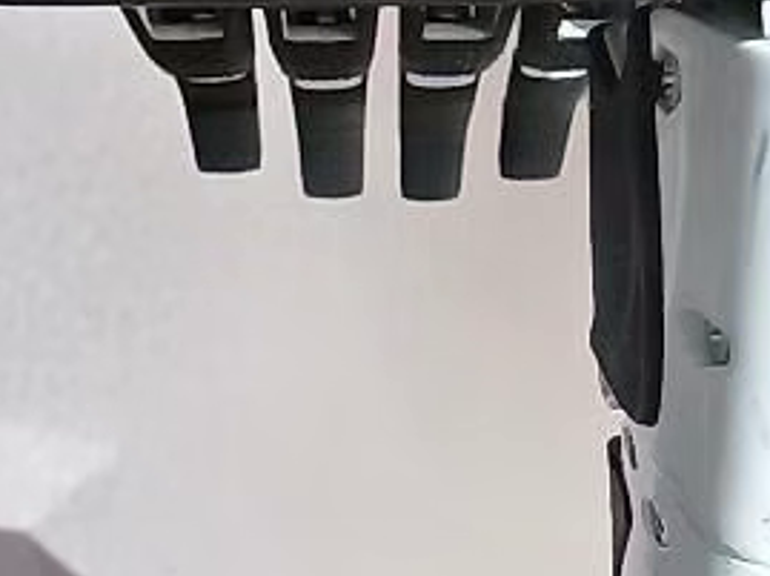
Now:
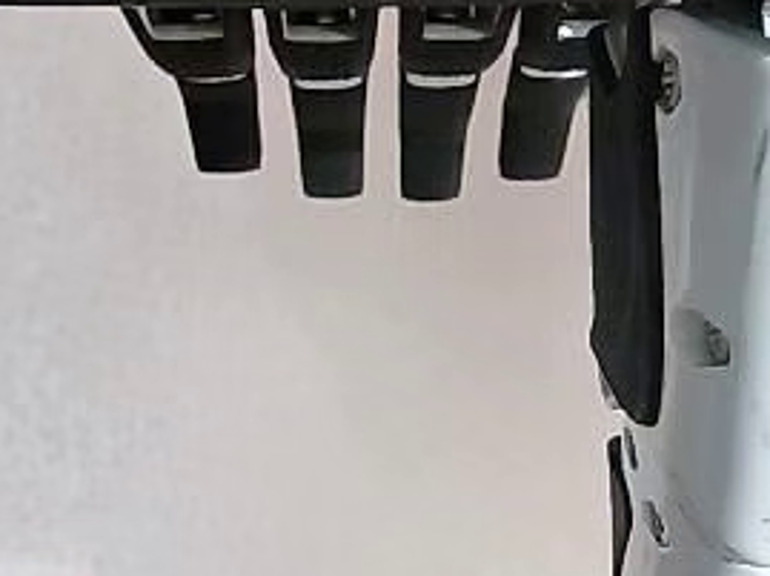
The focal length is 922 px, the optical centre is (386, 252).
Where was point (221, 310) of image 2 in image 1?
[275, 217]
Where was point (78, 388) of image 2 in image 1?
[124, 269]
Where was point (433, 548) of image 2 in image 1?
[455, 492]
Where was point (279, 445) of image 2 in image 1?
[315, 362]
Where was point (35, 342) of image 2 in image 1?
[87, 216]
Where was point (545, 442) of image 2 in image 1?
[581, 406]
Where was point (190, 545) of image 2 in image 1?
[215, 446]
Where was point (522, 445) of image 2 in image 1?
[557, 405]
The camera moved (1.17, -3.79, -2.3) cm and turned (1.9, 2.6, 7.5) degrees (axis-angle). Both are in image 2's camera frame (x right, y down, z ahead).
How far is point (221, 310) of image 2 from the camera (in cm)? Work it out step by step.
Match in image 1: (275, 217)
Lens distortion: small
Without the rotation = (275, 217) rotated by (-1.9, -2.6, -7.5) degrees = (231, 265)
Disparity in y = 265 − 310 = -45 px
Pixels from centre = 265 − 252 = 13 px
Depth = (focal length × move down − pixels from centre × move ahead) ÷ disparity = (922 × (-3.79) − 13 × (-2.3)) ÷ (-45) = (-3494.38 − (-29.9)) ÷ (-45) = -3464.48 ÷ (-45) = 77.0 cm
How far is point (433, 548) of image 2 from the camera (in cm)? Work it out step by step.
Match in image 1: (455, 492)
Lens distortion: small
Without the rotation = (455, 492) rotated by (-1.9, -2.6, -7.5) degrees = (446, 516)
Disparity in y = 516 − 548 = -32 px
Pixels from centre = 516 − 252 = 264 px
Depth = (focal length × move down − pixels from centre × move ahead) ÷ disparity = (922 × (-3.79) − 264 × (-2.3)) ÷ (-32) = (-3494.38 − (-607.2)) ÷ (-32) = -2887.18 ÷ (-32) = 90.2 cm
